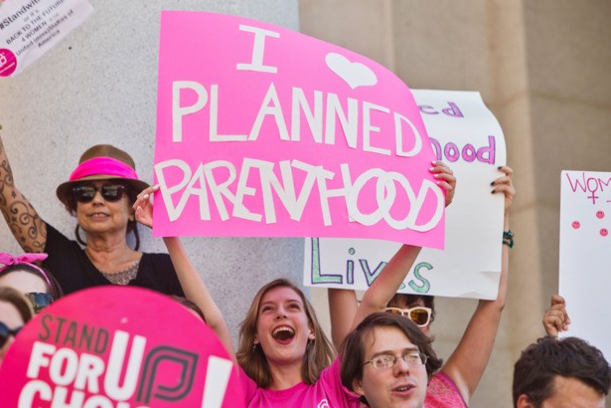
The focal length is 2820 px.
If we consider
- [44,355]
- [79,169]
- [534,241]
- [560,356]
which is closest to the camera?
[44,355]

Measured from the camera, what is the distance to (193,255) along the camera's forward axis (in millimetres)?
12658

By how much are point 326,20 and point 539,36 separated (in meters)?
1.56

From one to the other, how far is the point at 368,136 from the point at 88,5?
137 cm

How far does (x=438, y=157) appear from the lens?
13.0 metres

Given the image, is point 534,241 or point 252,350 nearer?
point 252,350

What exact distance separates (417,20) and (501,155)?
7368 mm

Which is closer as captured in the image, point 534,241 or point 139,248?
point 139,248

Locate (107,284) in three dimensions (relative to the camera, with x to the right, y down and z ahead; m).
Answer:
(-0.82, 0.33, 11.65)

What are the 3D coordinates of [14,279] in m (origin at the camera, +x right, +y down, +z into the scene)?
(-1.09, 0.28, 10.58)

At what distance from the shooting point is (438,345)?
19487mm

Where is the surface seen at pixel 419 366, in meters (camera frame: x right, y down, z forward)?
(0.41, 0.58, 10.11)

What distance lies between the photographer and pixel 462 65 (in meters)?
20.7

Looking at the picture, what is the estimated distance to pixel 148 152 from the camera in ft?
42.0

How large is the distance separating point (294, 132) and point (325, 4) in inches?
378

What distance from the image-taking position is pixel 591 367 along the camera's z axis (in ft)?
32.6

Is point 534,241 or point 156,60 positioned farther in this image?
point 534,241

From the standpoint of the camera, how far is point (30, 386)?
7870 mm

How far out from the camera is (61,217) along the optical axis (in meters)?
12.6

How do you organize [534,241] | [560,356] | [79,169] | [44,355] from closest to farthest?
1. [44,355]
2. [560,356]
3. [79,169]
4. [534,241]

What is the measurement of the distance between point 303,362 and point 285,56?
1257mm

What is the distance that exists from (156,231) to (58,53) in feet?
8.13

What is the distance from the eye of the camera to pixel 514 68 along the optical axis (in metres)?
20.4
